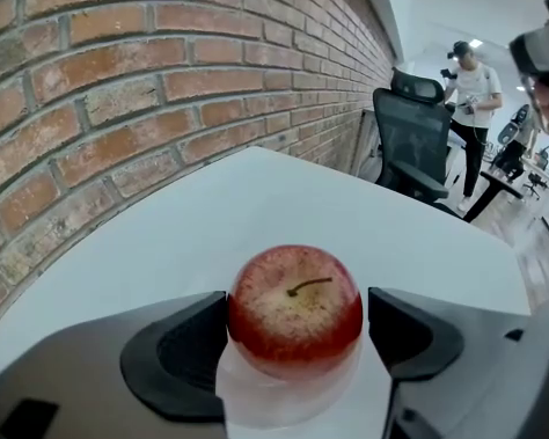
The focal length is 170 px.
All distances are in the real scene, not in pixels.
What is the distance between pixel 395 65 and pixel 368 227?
295.8 cm

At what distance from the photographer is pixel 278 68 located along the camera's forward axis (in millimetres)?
360

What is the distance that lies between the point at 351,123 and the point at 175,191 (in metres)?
1.111

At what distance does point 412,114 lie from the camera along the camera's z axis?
62.8 cm

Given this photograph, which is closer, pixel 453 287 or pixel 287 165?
pixel 453 287

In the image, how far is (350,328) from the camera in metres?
0.077

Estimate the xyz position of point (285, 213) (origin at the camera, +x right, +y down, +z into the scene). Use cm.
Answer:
(1.5, -0.8, 23.6)

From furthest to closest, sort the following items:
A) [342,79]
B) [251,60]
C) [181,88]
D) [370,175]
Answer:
[370,175] → [342,79] → [251,60] → [181,88]

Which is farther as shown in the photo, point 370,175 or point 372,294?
point 370,175

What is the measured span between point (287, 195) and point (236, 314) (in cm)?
20.1

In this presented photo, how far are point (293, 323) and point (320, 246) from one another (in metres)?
0.126

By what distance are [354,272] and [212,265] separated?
0.493 feet

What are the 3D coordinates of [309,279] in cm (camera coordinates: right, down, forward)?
(1.8, 3.3, 9.0)

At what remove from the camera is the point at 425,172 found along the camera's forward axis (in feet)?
2.295

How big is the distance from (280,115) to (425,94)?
873mm

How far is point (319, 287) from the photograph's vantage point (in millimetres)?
87

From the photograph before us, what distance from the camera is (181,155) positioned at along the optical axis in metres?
0.293

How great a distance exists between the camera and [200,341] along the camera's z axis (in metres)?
0.077

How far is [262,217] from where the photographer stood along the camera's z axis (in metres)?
0.233

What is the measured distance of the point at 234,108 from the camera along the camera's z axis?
0.332 metres

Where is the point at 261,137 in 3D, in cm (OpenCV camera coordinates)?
(-3.9, -21.5, 43.3)

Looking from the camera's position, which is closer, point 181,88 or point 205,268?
point 205,268

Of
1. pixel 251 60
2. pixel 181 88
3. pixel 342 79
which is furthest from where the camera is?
pixel 342 79
